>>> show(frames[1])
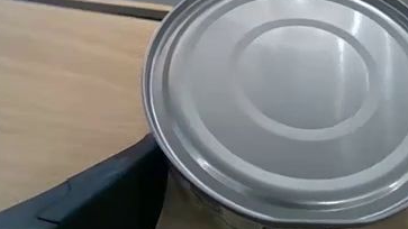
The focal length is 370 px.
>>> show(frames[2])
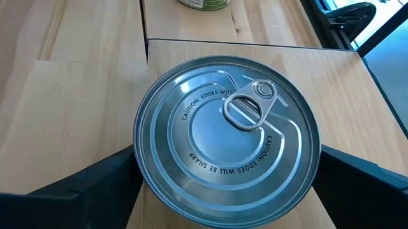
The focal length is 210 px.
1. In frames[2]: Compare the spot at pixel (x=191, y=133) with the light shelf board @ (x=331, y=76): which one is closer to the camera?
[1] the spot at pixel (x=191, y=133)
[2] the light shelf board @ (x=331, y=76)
1
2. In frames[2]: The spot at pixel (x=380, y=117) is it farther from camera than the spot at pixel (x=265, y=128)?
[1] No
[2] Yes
2
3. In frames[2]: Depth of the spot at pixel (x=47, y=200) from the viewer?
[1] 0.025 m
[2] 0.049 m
2
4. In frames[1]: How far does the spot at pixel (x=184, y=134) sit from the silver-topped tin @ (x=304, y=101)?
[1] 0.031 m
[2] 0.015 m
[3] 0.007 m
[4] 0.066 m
1
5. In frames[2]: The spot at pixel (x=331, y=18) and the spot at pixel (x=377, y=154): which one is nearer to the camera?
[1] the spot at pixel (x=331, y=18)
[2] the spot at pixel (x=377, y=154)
2
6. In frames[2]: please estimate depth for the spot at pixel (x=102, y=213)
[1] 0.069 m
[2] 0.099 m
1
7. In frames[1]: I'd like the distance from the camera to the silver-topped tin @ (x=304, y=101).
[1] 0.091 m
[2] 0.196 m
1
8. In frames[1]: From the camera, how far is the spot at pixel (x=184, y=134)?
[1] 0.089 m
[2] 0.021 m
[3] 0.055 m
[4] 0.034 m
1
